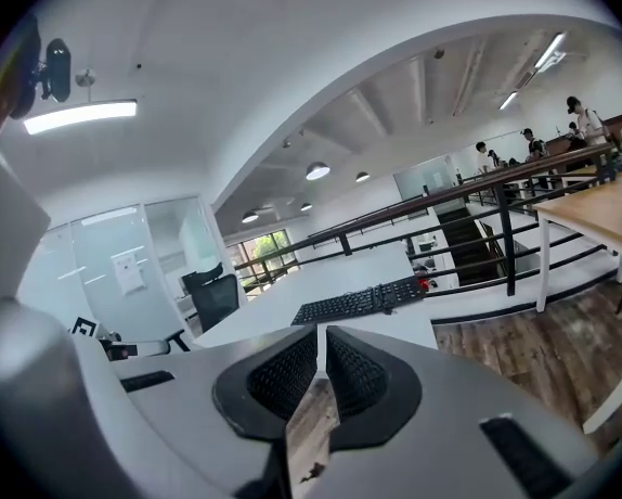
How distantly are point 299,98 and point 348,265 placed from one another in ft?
4.814

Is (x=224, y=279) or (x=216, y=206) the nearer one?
(x=224, y=279)

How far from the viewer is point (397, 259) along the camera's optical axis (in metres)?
0.763

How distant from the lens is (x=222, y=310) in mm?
1307

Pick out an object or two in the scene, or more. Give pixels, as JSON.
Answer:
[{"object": "strip light", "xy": [79, 115]}]

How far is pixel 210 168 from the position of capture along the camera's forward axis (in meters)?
2.258

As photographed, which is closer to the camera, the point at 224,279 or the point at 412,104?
the point at 224,279

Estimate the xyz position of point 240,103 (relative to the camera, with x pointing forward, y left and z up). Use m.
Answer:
(1.542, 0.915, 1.792)

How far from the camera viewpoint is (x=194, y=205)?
230.7 centimetres

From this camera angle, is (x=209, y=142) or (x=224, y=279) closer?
(x=224, y=279)

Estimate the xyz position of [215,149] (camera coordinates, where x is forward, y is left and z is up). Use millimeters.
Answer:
(2067, 1476, 1497)

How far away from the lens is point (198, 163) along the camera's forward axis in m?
2.286

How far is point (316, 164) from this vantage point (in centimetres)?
288.8

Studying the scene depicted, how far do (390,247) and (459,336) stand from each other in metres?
0.806

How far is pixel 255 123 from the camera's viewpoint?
149.2 centimetres

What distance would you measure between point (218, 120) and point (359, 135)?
4.089m

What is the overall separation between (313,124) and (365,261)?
3.900m

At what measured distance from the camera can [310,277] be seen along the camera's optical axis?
1.100m
